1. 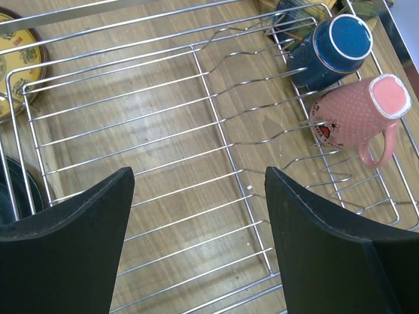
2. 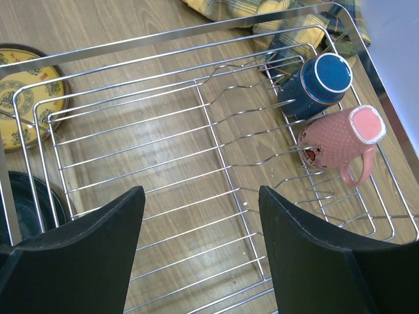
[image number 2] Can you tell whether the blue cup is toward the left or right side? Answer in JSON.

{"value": "right"}

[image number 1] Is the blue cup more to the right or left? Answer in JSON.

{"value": "right"}

